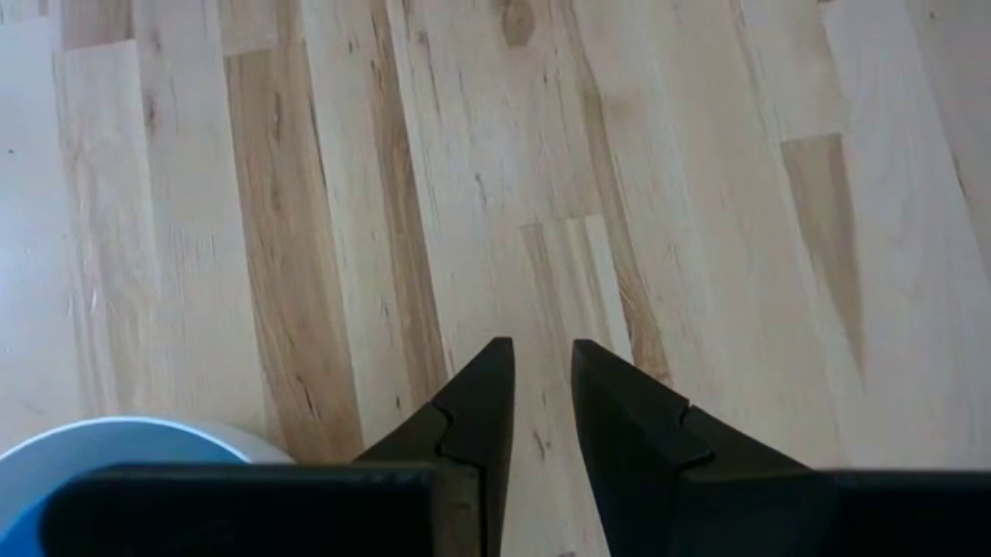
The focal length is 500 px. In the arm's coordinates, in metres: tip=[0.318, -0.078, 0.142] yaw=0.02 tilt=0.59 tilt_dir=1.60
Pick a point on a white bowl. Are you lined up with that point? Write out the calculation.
White bowl: at (87, 446)
Where the gripper would land: (525, 393)
Offset right in the picture ≈ -0.166 m
Offset up in the picture ≈ -0.021 m
Picture right, in the arm's axes = (cos(yaw), sin(yaw)) = (cos(0.02), sin(0.02)) = (1.000, 0.020)
Picture up, in the arm's axes = (-sin(yaw), cos(yaw)) = (-0.020, 1.000)
Move = offset right * picture right + offset up * picture up = -0.166 * (1.000, 0.020) + (-0.021) * (-0.020, 1.000) = (-0.166, -0.024) m
New position = tip + move = (0.318, -0.078) + (-0.166, -0.024) = (0.152, -0.102) m
Length of the move = sqrt((-0.166)^2 + (-0.024)^2) = 0.168 m
Lined up (within 0.02 m)? 0.168 >= 0.02, so no
